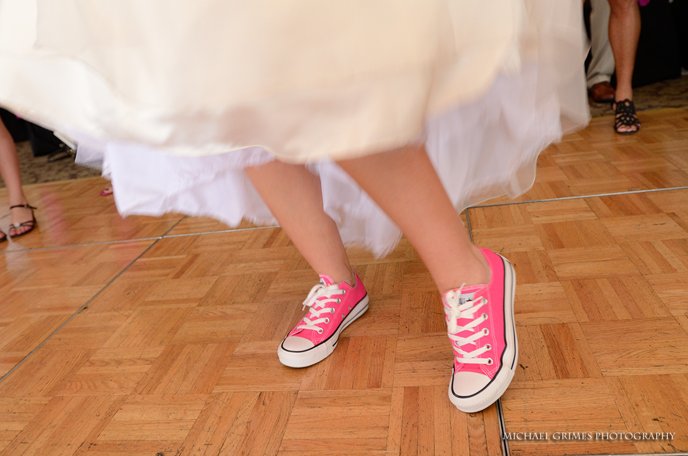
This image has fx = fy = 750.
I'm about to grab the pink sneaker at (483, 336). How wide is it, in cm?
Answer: Approximately 10cm.
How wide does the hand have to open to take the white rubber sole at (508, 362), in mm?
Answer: Something like 93mm.
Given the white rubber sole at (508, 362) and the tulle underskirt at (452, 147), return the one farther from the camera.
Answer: The tulle underskirt is deeper.
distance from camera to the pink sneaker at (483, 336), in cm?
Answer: 109cm.
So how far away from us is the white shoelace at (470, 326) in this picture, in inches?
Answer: 43in from the camera.
